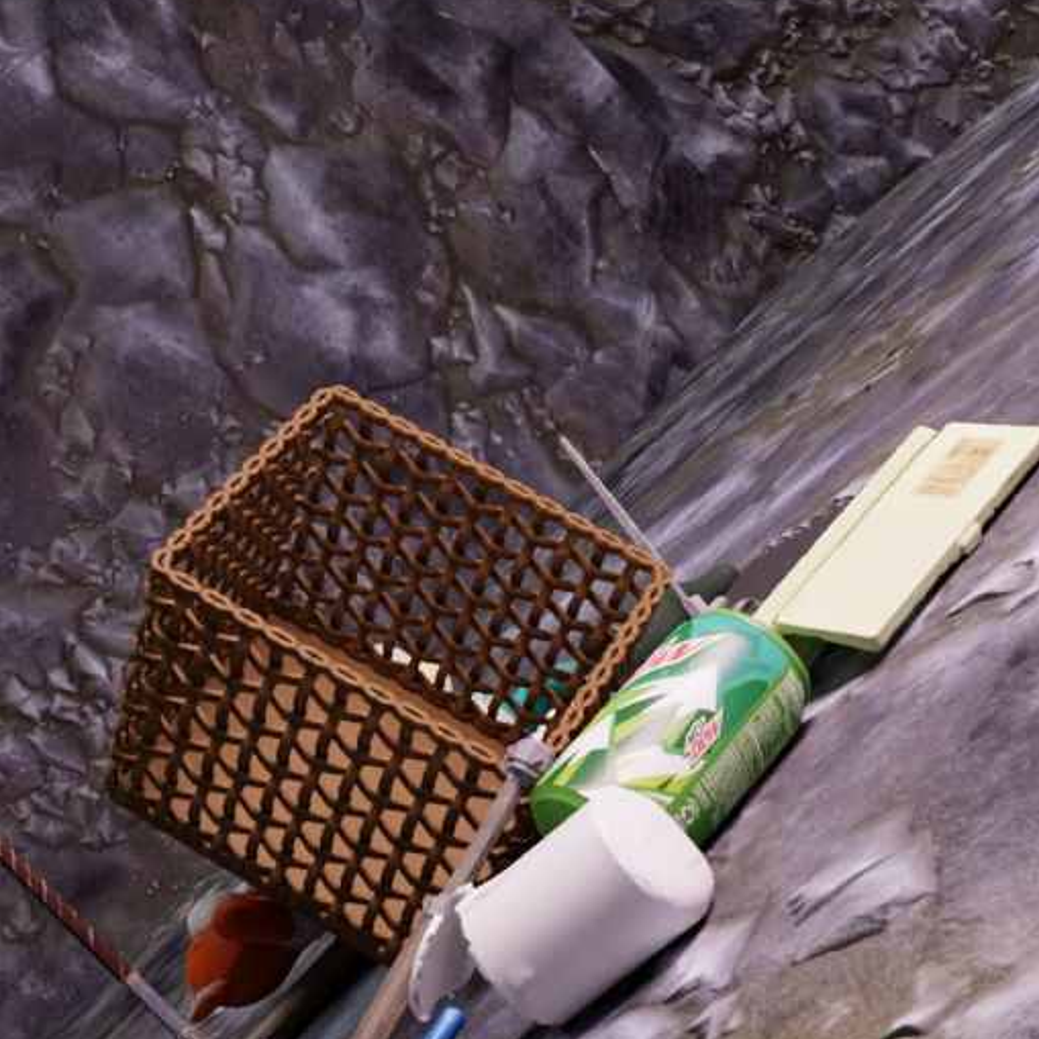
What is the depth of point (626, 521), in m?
1.348
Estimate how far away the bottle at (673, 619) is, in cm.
139.4
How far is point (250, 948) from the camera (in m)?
1.369
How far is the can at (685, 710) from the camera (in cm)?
96.1
